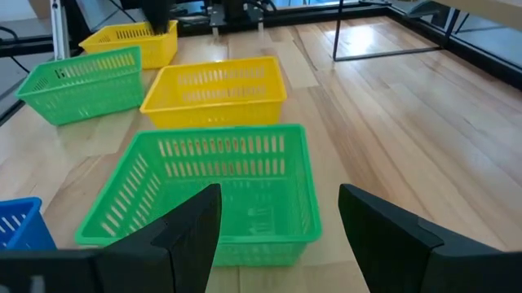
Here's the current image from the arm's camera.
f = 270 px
Query: To remove the part of the blue basket at column 24, row 232 from the shot by discarding one half, right or left, which half goes?
Result: left
Query: Compared with the left side of the image, does the right side show less or more of the yellow basket at column 157, row 50?
Result: less
